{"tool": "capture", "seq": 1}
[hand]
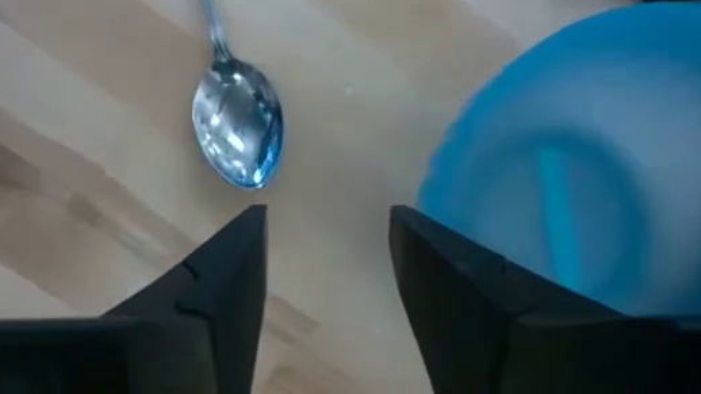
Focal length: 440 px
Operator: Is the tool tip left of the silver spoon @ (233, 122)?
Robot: No
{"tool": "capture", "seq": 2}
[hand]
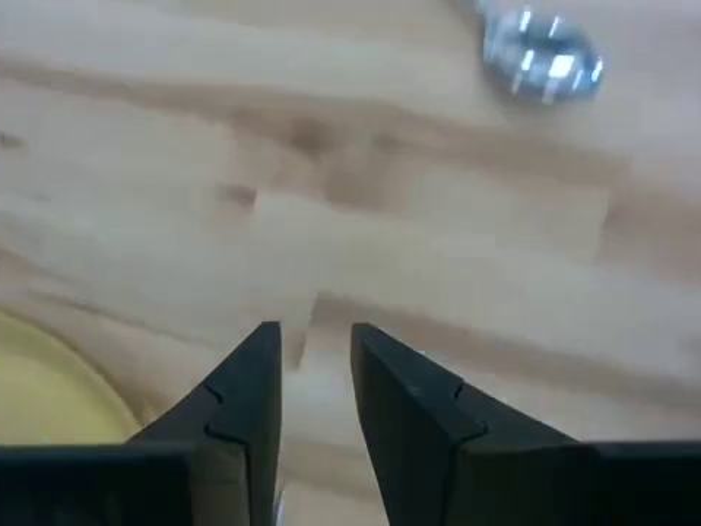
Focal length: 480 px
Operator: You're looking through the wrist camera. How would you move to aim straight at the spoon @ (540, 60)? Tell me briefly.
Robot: 13.6 cm right and 7.0 cm up in the gripper frame.
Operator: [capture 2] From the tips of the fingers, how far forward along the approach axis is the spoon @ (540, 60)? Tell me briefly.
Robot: 19.6 cm forward.
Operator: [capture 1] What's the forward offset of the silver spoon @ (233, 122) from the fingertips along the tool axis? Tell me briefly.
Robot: 9.8 cm ahead.
